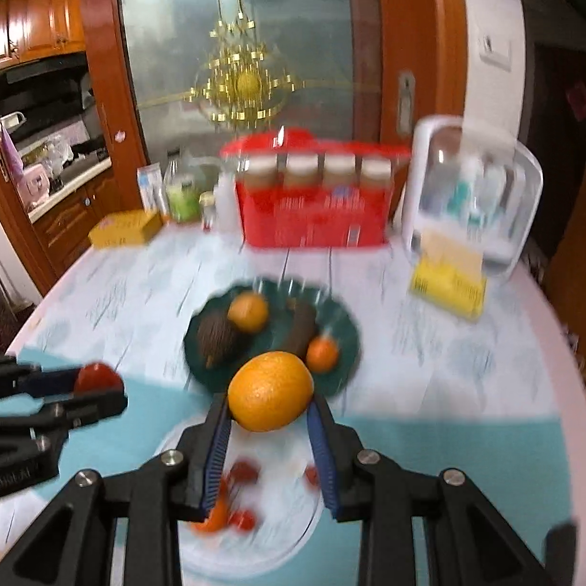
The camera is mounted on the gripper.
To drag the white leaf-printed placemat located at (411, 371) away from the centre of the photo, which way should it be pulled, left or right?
right
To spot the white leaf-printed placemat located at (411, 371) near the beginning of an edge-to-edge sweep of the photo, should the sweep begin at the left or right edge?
right
